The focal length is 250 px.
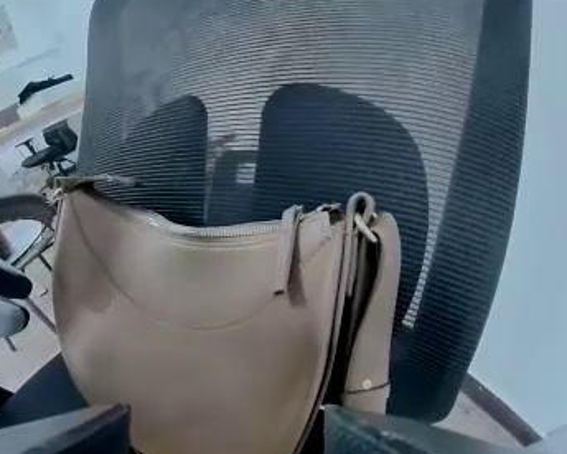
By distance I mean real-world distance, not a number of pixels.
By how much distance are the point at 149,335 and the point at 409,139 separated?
0.772 ft

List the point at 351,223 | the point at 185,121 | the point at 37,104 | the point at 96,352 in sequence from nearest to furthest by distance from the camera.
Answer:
1. the point at 351,223
2. the point at 96,352
3. the point at 185,121
4. the point at 37,104

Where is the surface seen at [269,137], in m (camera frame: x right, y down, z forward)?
(-0.010, -0.071, 0.202)

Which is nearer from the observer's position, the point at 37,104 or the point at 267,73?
the point at 267,73

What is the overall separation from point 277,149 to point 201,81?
0.348ft

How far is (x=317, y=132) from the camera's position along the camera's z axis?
19.2 cm

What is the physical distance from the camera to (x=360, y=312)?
0.135m

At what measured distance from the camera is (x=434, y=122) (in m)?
0.175

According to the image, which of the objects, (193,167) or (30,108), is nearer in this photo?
(193,167)

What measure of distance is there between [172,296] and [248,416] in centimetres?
9.8

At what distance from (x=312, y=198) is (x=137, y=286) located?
14.8 cm

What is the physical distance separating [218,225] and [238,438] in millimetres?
170

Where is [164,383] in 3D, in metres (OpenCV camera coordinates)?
(-0.085, 0.113, 0.144)

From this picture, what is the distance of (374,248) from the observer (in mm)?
135

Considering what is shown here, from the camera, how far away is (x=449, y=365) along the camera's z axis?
0.539 ft

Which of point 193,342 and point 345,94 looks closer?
point 193,342

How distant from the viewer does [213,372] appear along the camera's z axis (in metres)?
0.138

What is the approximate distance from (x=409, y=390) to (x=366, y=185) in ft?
0.560

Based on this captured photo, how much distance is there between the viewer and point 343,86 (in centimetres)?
19.0

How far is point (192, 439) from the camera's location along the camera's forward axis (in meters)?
0.133

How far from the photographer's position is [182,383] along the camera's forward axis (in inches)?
5.55

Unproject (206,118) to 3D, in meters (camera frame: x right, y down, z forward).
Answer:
(-0.065, -0.100, 0.218)

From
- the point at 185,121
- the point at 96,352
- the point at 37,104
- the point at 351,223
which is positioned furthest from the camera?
the point at 37,104
